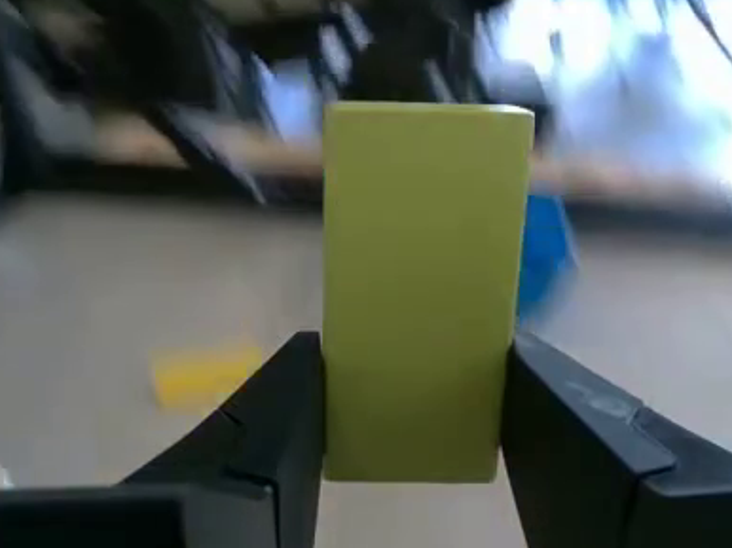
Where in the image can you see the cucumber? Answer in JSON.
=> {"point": null}
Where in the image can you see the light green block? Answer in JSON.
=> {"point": [423, 292]}
